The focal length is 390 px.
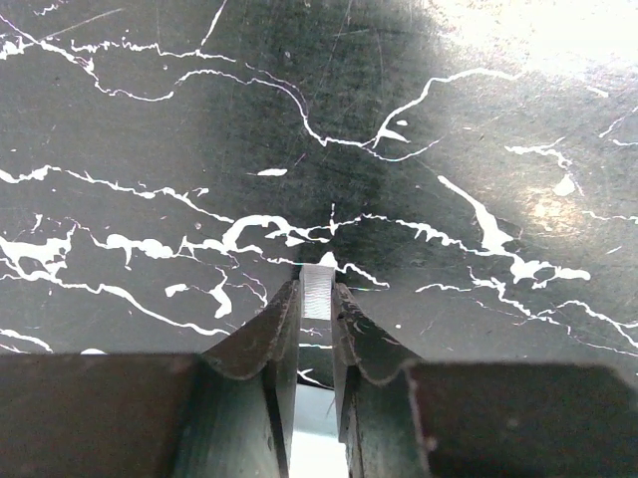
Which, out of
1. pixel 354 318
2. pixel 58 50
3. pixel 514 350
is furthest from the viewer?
pixel 514 350

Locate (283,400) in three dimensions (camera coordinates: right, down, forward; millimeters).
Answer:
(-7, 31, 77)

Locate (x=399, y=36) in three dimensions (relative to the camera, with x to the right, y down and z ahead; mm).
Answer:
(23, -60, 112)

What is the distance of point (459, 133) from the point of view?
121mm

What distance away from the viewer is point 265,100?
0.412 ft

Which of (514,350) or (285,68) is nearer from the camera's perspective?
(285,68)

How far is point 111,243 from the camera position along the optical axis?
0.159m

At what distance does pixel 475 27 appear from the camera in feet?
0.355

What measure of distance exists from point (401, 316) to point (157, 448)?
13.2 cm

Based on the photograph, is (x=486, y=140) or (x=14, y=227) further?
(x=14, y=227)

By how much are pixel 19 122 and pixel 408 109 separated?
140mm

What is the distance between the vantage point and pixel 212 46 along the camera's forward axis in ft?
0.396

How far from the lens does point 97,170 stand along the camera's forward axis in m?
0.146

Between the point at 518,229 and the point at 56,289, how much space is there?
7.64 inches

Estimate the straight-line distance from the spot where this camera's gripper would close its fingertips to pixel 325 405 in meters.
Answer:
0.053

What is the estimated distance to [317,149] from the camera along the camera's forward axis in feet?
0.426

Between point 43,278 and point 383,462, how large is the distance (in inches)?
7.12

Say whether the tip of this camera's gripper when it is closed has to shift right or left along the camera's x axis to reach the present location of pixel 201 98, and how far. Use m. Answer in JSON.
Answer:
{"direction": "left", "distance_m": 0.037}

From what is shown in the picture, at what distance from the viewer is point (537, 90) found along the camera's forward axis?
0.113 metres

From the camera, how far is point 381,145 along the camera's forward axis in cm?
12.6

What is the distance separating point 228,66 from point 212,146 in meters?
0.027

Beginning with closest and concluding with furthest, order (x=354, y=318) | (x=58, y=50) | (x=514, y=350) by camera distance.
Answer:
(x=354, y=318), (x=58, y=50), (x=514, y=350)

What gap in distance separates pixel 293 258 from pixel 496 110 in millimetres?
85

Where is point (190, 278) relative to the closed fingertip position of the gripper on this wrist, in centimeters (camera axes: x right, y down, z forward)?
(-5.2, -0.5, 1.1)

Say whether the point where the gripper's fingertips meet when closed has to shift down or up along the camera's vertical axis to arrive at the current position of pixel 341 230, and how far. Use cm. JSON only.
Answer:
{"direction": "up", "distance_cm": 2.4}

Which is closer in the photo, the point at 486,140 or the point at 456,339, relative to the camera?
the point at 486,140

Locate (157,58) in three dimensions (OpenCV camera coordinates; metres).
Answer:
(-0.053, -0.060, 0.125)
